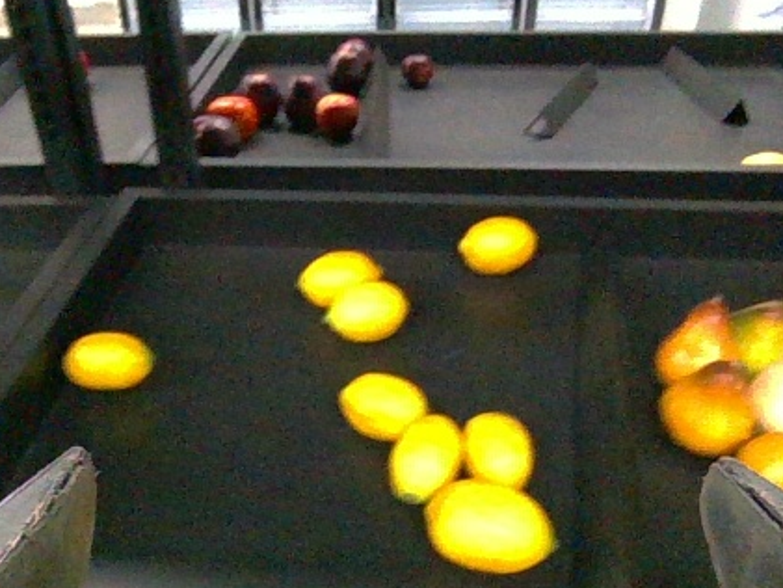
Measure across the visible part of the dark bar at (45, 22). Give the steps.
Actual span ~ 7.0 cm
Opposite edges: (12, 31), (71, 16)
Span in pixels = sqrt((71 - 12)**2 + (31 - 16)**2) = 61 px
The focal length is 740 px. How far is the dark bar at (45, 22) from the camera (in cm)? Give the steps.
Depth = focal length * actual span / span in pixels = 740 * 7.0 / 61 = 84.9 cm
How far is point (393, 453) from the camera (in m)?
0.690
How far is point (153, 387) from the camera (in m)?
0.767
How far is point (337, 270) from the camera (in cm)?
85.0
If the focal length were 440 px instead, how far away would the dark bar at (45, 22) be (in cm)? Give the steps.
Depth = focal length * actual span / span in pixels = 440 * 7.0 / 61 = 50.5 cm
